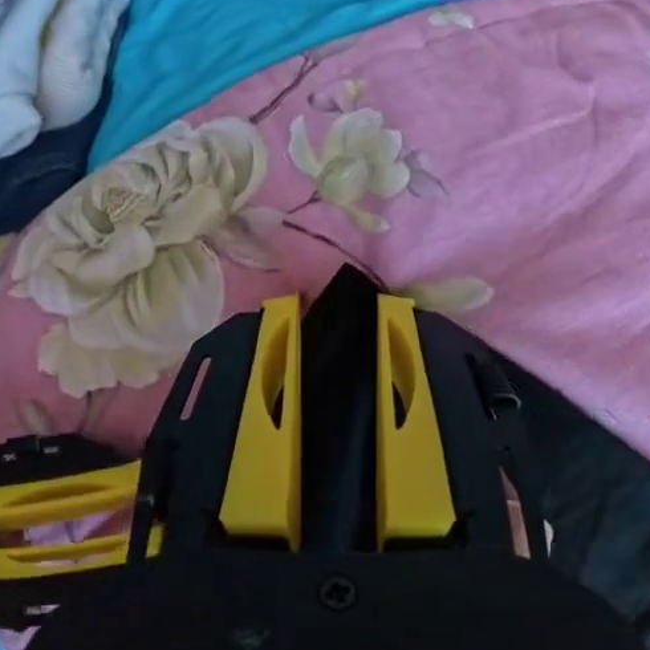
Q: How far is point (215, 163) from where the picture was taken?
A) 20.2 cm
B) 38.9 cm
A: A)
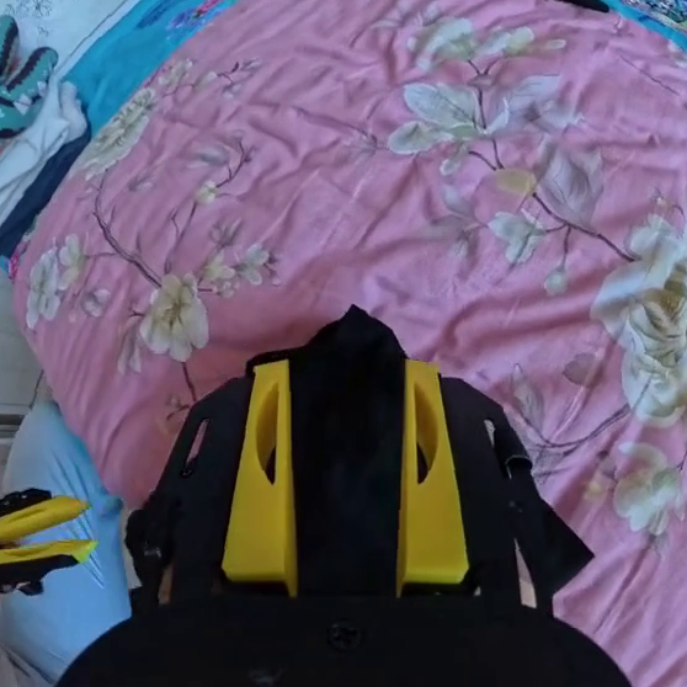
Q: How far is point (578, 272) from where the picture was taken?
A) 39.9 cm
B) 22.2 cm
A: B)
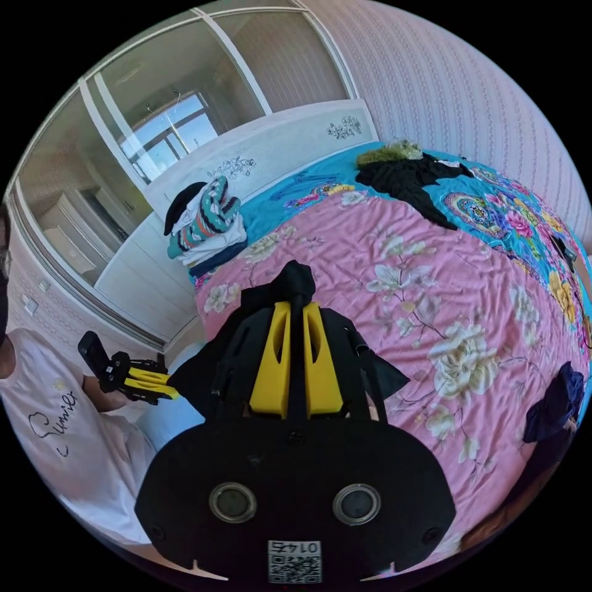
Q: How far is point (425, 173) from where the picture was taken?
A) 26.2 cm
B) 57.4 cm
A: B)
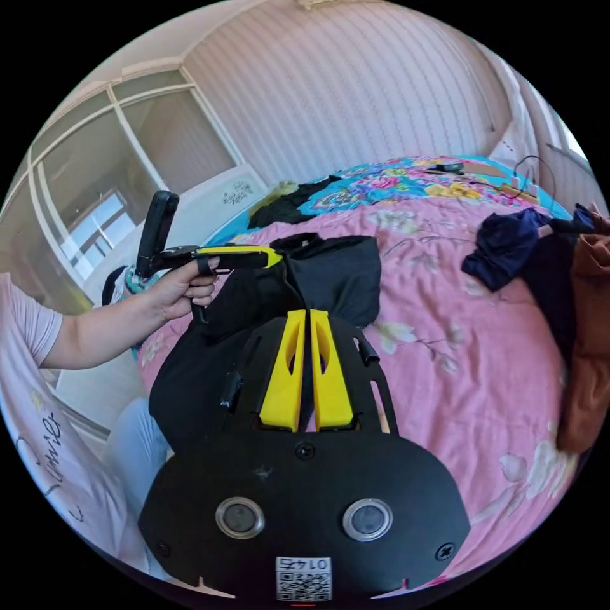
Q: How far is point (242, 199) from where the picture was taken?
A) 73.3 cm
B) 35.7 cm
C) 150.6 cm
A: C)
